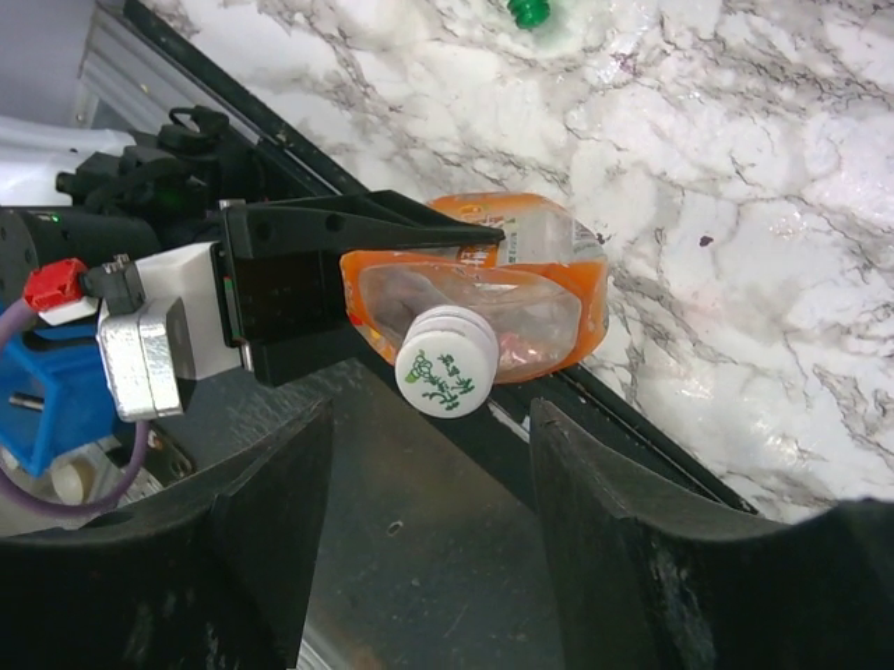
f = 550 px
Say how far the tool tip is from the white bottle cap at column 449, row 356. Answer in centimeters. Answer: 1.8 centimeters
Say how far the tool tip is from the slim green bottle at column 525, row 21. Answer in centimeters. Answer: 37.0 centimeters
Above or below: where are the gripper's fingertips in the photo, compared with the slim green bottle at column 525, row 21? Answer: below
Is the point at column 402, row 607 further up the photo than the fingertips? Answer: no
